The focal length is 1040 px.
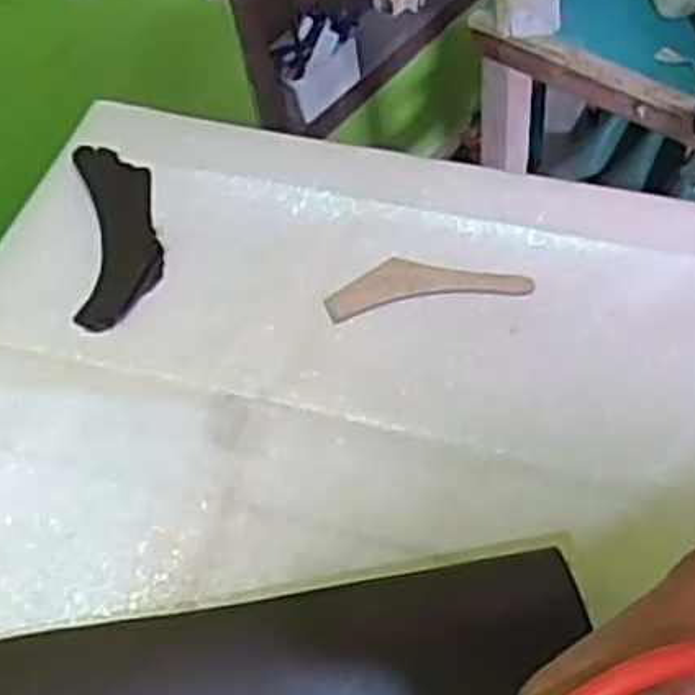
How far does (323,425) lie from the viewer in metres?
0.73

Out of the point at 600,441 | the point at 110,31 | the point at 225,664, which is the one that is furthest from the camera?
the point at 110,31

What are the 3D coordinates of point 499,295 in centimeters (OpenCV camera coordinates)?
(11.3, -3.8, 76.1)

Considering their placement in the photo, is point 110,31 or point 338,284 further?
point 110,31

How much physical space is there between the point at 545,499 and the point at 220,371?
251 millimetres

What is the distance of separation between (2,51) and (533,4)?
55.4 cm

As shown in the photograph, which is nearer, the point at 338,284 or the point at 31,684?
the point at 31,684

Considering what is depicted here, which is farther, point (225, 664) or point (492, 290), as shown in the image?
point (492, 290)

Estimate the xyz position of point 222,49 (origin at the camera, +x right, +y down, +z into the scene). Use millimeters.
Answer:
(-161, -387, 1359)

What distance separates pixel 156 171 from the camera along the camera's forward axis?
86.3 centimetres

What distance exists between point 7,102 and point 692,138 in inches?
28.35

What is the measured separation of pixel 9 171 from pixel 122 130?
0.31m

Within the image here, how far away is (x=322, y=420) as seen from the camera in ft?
2.40

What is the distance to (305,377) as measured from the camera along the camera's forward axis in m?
0.75

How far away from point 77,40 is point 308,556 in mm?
755

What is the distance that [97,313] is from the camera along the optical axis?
803mm

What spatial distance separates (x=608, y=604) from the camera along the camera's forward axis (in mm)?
640

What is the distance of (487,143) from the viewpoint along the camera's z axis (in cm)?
129.9

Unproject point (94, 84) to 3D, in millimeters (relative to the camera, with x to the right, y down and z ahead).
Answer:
(-291, -306, 1232)

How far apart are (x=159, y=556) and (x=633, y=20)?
78.2cm

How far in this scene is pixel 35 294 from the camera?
32.32 inches

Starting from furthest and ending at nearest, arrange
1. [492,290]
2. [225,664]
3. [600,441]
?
[492,290] > [600,441] > [225,664]

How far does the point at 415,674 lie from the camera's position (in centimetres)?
59.3
